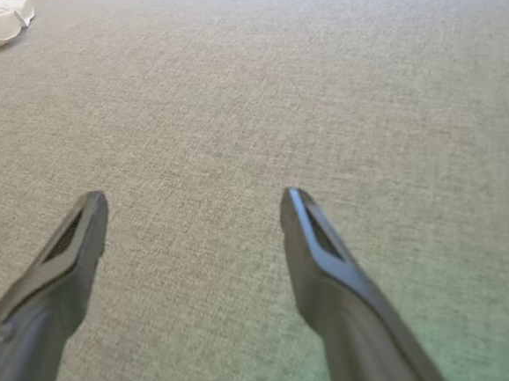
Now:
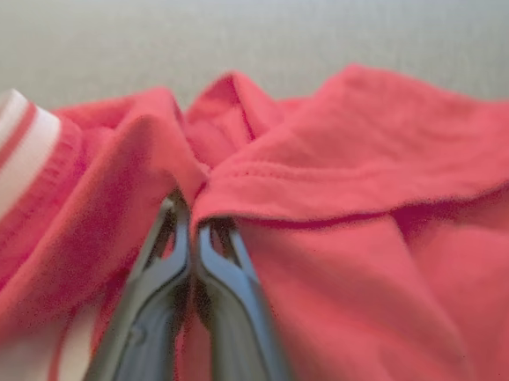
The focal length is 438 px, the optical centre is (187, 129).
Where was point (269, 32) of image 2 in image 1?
[256, 14]
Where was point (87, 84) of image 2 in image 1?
[82, 55]
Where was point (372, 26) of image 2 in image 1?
[354, 9]
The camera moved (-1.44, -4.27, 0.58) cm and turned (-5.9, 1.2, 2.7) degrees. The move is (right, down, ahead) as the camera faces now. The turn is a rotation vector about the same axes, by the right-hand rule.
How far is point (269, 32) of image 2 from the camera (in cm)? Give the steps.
In image 1: (256, 14)
Lens distortion: small
Without the rotation = (256, 14) rotated by (5.9, -1.2, -2.7) degrees = (242, -38)
Parallax in y = -38 − 32 = -70 px
Pixels from centre = -38 − 129 = -167 px
Depth = (focal length × move down − pixels from centre × move ahead) / parallax = (438 × (-4.27) − (-167) × 0.58) / (-70) = (-1870.26 − (-96.86)) / (-70) = -1773.4 / (-70) = 25.3 cm
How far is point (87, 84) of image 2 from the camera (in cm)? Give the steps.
In image 1: (82, 55)
Lens distortion: small
Without the rotation = (82, 55) rotated by (5.9, -1.2, -2.7) degrees = (65, 13)
Parallax in y = 13 − 84 = -71 px
Pixels from centre = 13 − 129 = -116 px
Depth = (focal length × move down − pixels from centre × move ahead) / parallax = (438 × (-4.27) − (-116) × 0.58) / (-71) = (-1870.26 − (-67.28)) / (-71) = -1802.98 / (-71) = 25.4 cm
